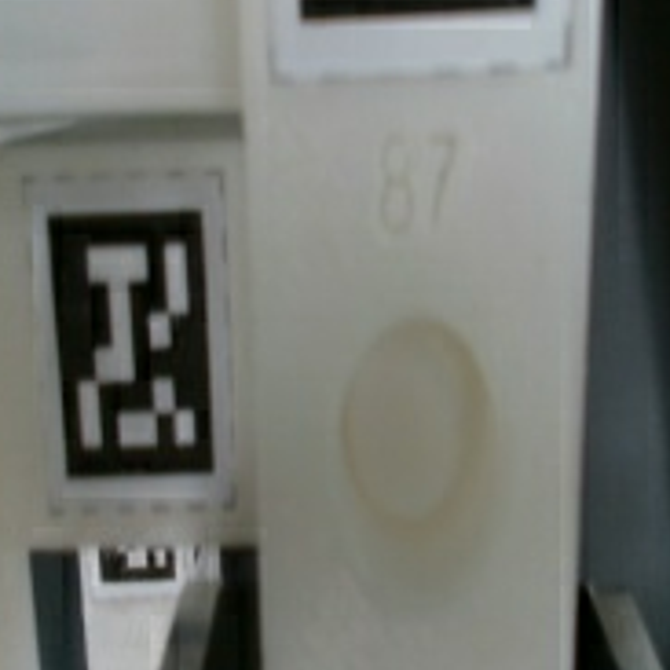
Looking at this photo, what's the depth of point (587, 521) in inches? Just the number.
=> 6.8
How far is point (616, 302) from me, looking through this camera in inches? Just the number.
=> 6.5
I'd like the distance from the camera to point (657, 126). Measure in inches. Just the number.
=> 6.2
